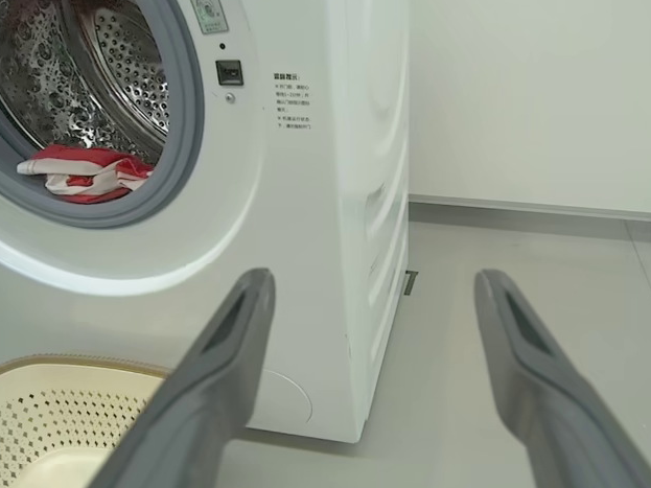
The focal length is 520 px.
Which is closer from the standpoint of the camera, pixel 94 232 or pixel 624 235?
pixel 94 232

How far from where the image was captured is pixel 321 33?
0.40m

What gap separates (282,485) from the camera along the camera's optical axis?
2.007 ft

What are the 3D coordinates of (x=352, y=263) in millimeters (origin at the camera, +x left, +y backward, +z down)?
(-28, -525, 20)

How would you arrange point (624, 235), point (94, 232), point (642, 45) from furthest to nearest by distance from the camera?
point (624, 235), point (642, 45), point (94, 232)

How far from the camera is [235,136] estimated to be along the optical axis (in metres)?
0.48

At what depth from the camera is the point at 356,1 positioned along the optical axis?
1.512 ft

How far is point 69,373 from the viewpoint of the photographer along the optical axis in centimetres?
63.7

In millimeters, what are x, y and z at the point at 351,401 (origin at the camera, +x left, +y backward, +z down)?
(-30, -593, 186)

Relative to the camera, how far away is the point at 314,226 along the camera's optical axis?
48.5 cm

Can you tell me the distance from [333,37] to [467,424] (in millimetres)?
519

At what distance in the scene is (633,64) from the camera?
0.87 metres

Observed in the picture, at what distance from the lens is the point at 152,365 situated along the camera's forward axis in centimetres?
63.7

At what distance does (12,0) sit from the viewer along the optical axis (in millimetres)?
620

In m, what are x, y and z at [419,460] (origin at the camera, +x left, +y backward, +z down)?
(-0.119, -0.628, 0.275)

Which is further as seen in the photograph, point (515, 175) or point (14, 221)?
point (515, 175)

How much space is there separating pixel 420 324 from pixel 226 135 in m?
0.52

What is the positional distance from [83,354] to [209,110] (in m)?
0.38

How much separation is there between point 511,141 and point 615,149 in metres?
0.20

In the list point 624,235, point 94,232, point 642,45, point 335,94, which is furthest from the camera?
point 624,235

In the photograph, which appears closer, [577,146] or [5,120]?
[5,120]

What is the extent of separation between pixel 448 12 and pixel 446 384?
0.64 meters

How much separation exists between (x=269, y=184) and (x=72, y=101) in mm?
324
